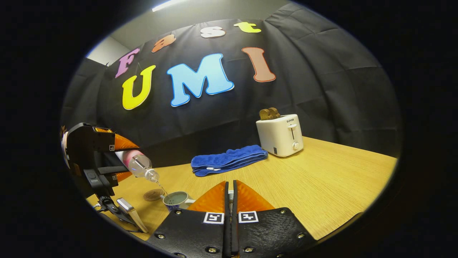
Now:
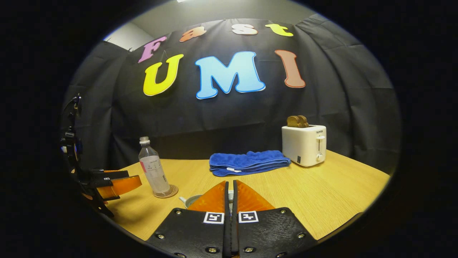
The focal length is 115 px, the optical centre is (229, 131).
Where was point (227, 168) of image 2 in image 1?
[207, 168]
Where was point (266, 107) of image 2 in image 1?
[237, 105]
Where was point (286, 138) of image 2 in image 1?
[261, 132]
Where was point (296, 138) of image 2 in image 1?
[269, 130]
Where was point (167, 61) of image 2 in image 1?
[141, 73]
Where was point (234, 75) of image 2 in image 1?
[204, 79]
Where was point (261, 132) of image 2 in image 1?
[236, 130]
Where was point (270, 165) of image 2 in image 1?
[247, 160]
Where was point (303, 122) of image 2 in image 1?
[274, 113]
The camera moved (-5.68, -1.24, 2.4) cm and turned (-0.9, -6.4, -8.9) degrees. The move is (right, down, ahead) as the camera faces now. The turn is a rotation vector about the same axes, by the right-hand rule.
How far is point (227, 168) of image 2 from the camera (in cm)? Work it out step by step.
Match in image 1: (207, 168)
Lens distortion: too large to triangulate
Depth by eye ≈ 42.6 cm
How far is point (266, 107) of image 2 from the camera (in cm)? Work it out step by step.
Match in image 1: (237, 105)
Lens distortion: too large to triangulate
Depth by eye ≈ 58.4 cm
